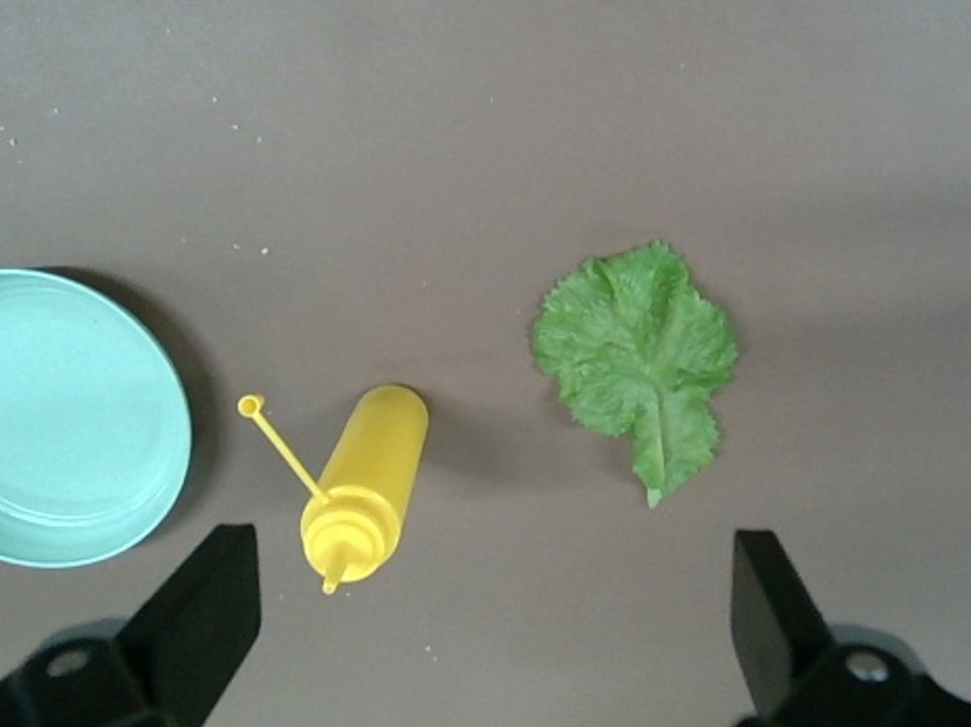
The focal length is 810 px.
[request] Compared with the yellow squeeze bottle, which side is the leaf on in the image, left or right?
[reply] right
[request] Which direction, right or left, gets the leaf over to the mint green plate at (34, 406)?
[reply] left
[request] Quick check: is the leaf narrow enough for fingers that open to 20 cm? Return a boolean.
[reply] true
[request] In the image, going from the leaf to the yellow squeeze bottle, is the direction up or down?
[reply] down
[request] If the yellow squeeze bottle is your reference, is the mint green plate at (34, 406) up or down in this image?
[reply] up
